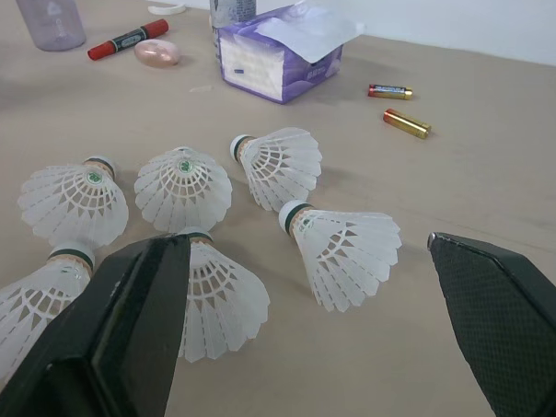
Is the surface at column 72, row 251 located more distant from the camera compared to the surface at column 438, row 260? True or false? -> true
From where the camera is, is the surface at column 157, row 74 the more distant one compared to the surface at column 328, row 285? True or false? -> true
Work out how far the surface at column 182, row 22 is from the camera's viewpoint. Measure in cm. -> 59.3
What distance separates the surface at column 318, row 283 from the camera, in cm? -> 20.6
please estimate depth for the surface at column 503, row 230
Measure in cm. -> 25.0
